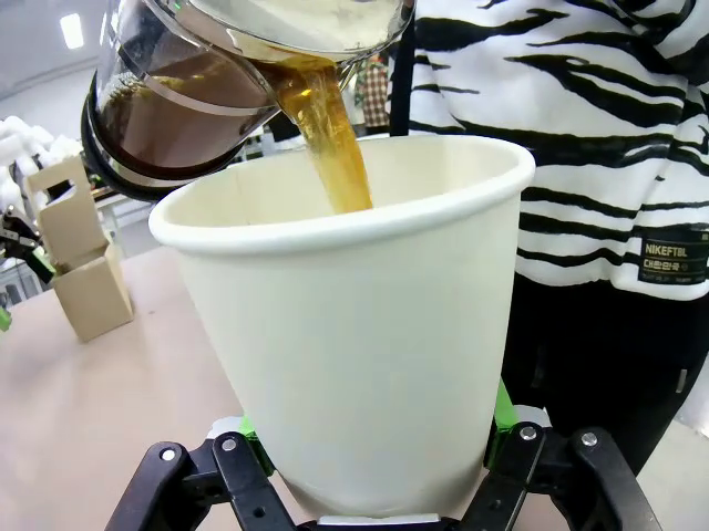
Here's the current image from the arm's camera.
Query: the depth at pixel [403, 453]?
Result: 3.2 inches.
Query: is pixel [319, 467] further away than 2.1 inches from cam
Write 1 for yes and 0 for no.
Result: 1
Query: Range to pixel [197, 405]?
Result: Pixel [197, 405] sits about 12.0 inches away.
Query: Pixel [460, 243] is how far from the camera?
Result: Around 2.5 inches.
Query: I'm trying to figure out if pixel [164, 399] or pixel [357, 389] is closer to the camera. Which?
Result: Pixel [357, 389] is nearer.
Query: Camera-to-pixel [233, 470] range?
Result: Somewhere near 3.4 inches.
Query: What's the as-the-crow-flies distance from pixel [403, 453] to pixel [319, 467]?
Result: About 0.8 inches, straight-line.
